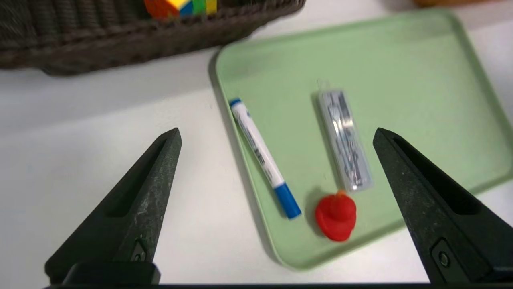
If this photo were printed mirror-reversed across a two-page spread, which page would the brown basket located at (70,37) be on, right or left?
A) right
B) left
A
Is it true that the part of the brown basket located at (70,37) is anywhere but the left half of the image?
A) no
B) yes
A
